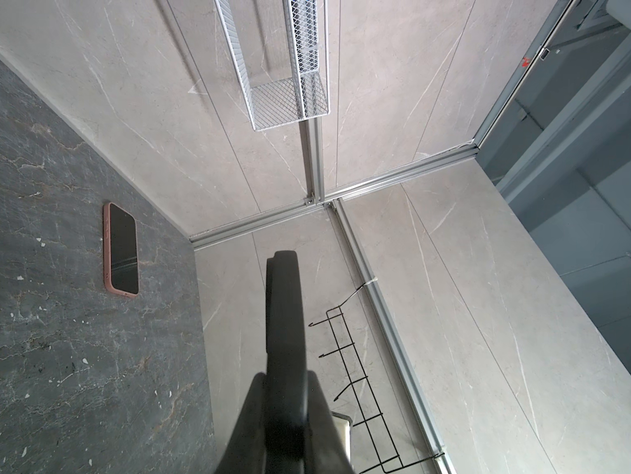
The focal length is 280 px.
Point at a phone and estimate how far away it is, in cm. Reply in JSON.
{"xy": [120, 246], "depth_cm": 47.2}
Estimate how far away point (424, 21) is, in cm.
50.1
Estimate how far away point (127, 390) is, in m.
0.406
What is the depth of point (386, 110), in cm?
66.3
